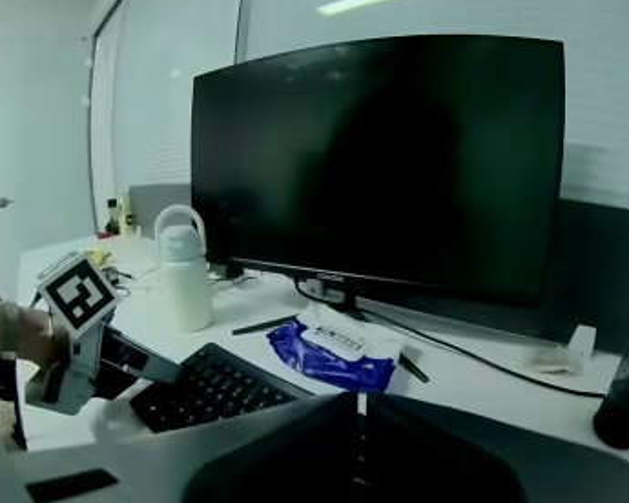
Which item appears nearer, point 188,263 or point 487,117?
point 487,117

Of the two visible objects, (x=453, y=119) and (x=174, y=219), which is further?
(x=174, y=219)

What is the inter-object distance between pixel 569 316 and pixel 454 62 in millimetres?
432

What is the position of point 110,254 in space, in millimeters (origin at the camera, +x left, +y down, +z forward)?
(757, 5, 936)

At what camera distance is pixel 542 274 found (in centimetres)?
28.6

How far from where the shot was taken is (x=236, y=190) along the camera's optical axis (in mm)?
482

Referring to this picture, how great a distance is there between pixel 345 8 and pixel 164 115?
34.40 inches

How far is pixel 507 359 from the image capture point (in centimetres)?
34.2

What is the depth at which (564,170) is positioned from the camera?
33.6cm

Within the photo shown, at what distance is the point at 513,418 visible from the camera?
24.3 centimetres

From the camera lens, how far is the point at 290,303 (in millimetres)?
587

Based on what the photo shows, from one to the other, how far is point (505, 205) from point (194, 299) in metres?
0.508

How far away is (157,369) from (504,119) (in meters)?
0.517

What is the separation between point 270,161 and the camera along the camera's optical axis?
1.441 ft

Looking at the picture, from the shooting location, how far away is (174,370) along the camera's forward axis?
1.024ft

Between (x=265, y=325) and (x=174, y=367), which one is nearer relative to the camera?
(x=174, y=367)

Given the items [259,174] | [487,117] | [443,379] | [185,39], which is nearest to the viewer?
[487,117]

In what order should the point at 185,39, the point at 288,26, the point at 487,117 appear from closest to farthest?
the point at 487,117 → the point at 288,26 → the point at 185,39

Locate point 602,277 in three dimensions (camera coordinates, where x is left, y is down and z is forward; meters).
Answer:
(-0.436, 0.038, 0.282)

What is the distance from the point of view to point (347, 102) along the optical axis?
367mm

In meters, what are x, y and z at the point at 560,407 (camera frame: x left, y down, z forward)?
(-0.306, 0.202, 0.235)

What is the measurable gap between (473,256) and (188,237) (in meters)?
0.443

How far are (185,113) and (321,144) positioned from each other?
823 millimetres
